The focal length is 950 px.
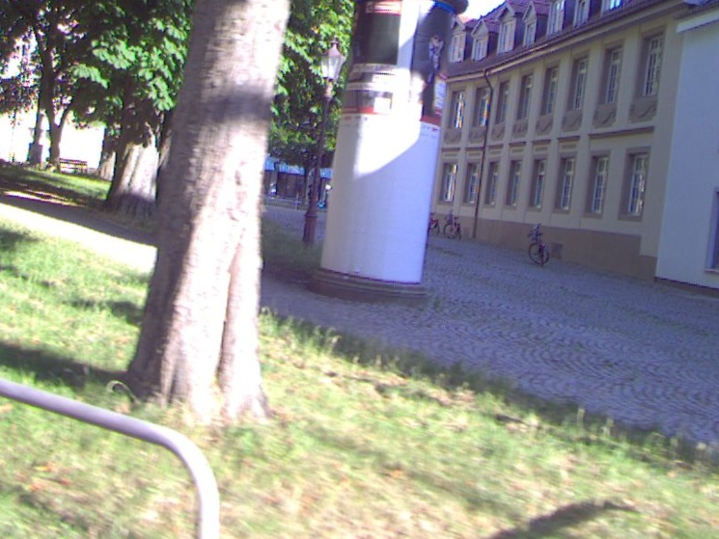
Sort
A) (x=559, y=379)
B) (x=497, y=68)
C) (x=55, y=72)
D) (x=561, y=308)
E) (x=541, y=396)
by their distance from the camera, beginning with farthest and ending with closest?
(x=497, y=68) > (x=55, y=72) > (x=561, y=308) > (x=559, y=379) > (x=541, y=396)

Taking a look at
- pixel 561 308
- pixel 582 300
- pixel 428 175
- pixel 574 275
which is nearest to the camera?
pixel 428 175

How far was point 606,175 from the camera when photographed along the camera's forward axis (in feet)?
99.2

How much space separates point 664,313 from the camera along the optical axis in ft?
58.4

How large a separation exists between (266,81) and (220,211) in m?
0.66

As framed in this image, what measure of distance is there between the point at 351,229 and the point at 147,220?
21.2ft

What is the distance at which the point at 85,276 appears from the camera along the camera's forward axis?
32.6ft

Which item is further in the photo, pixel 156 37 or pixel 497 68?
pixel 497 68

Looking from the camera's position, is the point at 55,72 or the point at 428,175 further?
the point at 55,72

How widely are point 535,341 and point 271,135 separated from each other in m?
6.94

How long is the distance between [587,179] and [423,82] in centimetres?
2020

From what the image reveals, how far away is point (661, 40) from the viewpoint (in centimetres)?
2759

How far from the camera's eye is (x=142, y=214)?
1752 centimetres

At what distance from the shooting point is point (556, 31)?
37.7m

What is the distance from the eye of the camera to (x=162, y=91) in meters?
16.1

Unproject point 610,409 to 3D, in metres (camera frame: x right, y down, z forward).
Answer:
(1.90, 1.01, 7.37)

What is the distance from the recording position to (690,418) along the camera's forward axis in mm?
7809

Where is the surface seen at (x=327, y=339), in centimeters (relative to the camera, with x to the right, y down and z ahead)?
(-28, 58, 820)

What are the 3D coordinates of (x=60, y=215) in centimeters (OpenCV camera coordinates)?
(-524, -91, 1650)

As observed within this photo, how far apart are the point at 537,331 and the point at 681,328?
4965mm

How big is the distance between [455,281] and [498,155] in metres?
23.0

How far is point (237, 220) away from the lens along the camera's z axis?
15.3 ft

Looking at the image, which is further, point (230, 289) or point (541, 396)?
point (541, 396)
